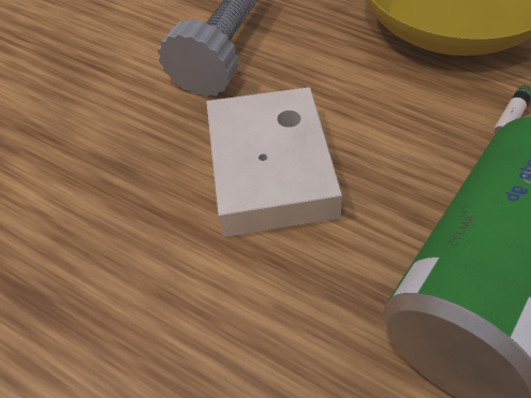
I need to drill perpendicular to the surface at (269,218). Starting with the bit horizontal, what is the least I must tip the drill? 0°.
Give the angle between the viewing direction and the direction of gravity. 36°.
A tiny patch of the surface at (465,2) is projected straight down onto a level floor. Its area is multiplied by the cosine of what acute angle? 0°.
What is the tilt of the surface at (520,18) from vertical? 54°.
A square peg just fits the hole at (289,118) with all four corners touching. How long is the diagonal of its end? 14 mm.
